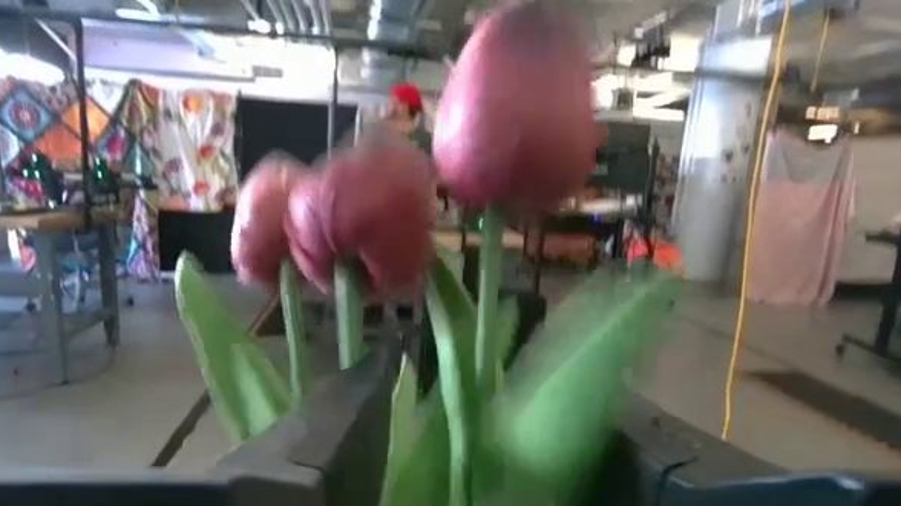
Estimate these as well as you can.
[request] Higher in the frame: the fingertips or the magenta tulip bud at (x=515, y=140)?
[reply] the magenta tulip bud at (x=515, y=140)
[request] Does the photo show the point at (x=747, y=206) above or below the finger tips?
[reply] above
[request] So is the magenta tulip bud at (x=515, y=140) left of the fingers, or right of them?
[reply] right
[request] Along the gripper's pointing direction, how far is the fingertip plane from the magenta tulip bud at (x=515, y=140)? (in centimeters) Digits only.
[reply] 1.1
